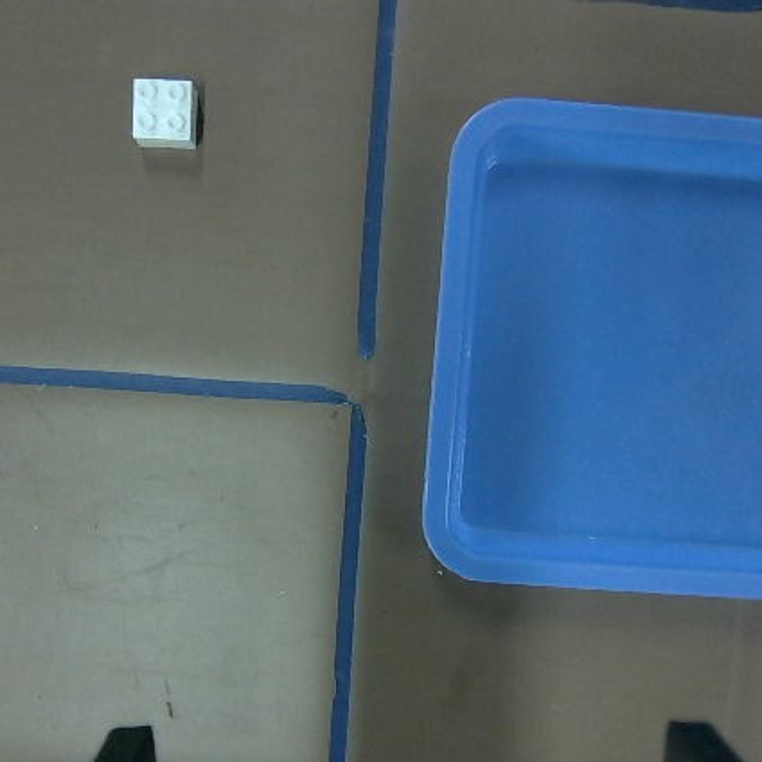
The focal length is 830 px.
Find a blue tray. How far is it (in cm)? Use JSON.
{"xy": [678, 322], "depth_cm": 48.8}
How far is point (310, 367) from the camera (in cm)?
48.7
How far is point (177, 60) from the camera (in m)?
0.473
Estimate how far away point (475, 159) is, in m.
0.449
